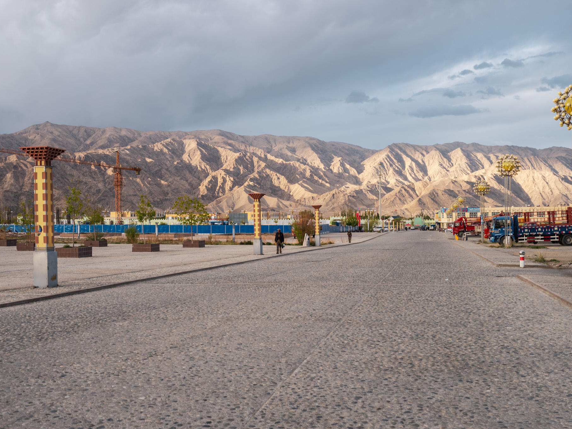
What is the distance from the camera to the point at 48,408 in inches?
163

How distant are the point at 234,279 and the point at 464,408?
1106 centimetres

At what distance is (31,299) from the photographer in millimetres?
10561

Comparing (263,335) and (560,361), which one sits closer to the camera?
(560,361)

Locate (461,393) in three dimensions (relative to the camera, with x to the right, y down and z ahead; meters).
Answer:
(1.63, 1.66, 4.46)

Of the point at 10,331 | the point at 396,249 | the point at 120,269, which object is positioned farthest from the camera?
the point at 396,249

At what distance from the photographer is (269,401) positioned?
4.25 metres

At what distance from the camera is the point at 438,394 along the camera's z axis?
444 cm

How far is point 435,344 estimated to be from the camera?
624 cm

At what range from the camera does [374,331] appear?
7.04 meters

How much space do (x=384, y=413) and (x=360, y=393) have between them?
48 centimetres

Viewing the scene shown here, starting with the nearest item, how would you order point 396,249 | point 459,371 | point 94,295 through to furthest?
1. point 459,371
2. point 94,295
3. point 396,249

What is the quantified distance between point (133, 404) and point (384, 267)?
1473 centimetres

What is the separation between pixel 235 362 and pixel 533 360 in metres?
3.40

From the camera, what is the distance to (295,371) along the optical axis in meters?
5.09

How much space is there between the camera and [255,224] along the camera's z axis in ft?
97.5

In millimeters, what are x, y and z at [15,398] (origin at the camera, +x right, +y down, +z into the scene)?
(-2463, 1673, 4381)

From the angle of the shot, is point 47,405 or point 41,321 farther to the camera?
point 41,321

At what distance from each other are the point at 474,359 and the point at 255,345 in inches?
104

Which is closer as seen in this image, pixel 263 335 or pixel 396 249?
pixel 263 335

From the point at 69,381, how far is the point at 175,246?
37.2 metres

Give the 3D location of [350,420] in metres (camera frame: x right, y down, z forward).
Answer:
(0.52, 1.65, 3.86)

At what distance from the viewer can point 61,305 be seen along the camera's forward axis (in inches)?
397
